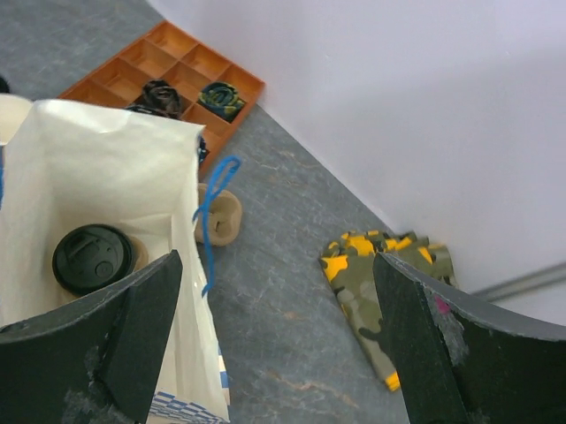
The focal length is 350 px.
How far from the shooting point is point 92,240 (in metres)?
0.403

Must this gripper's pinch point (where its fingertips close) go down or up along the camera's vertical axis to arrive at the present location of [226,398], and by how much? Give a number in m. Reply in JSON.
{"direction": "down", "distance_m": 0.115}

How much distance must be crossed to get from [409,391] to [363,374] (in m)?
0.548

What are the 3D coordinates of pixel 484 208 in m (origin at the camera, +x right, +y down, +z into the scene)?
(0.385, -0.009, 0.653)

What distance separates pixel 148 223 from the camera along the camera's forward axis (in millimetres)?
511

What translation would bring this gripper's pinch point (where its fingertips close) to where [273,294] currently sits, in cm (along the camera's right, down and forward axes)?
(-1.2, 12.3, 45.6)

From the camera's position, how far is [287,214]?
70.0 centimetres

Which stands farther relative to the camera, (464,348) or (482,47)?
(482,47)

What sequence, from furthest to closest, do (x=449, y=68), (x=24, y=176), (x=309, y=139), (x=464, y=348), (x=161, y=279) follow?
(x=309, y=139)
(x=449, y=68)
(x=24, y=176)
(x=161, y=279)
(x=464, y=348)

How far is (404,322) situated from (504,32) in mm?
557

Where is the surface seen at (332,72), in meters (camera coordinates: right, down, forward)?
(0.102, -0.276, 0.681)

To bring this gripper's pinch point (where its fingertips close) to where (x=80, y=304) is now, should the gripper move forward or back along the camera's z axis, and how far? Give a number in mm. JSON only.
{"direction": "back", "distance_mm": 59}

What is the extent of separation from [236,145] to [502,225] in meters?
0.547

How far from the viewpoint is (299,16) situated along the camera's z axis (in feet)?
2.150

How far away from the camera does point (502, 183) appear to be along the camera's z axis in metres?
0.608

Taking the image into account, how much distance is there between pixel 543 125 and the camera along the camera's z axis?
0.526 meters

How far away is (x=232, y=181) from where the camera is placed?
684 mm

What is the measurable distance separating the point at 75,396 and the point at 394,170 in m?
0.719

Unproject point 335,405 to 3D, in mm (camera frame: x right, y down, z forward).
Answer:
(88, 312, 557)

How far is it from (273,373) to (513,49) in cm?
60.4

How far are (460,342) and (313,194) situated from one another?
2.221 feet

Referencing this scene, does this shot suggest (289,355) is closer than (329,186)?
Yes

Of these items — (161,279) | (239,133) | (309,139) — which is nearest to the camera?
(161,279)

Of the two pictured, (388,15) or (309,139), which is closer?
(388,15)

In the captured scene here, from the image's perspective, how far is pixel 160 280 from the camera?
0.122 meters

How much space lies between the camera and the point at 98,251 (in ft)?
1.316

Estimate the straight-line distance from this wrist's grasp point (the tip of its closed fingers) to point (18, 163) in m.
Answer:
0.274
